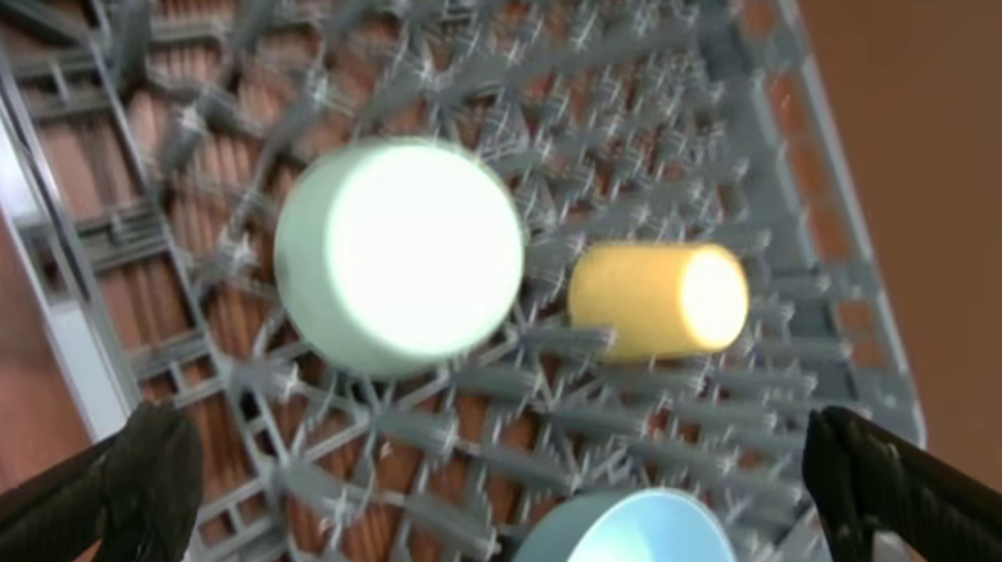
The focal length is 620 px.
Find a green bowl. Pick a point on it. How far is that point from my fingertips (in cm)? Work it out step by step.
Where the fingertips would meet: at (498, 442), depth: about 9.5 cm
Green bowl: at (402, 254), depth: about 25.8 cm
Forward = object depth - fingertip depth = 25.8 - 9.5 = 16.3 cm
Right of the fingertips: about -4.2 cm
Down from the fingertips: about -2.1 cm
Distance = sqrt(forward^2 + right^2 + down^2) = sqrt(16.3^2 + (-4.2)^2 + (-2.1)^2) = 17.0 cm
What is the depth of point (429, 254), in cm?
26.5
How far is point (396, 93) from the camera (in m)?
0.31
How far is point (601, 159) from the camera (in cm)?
43.9
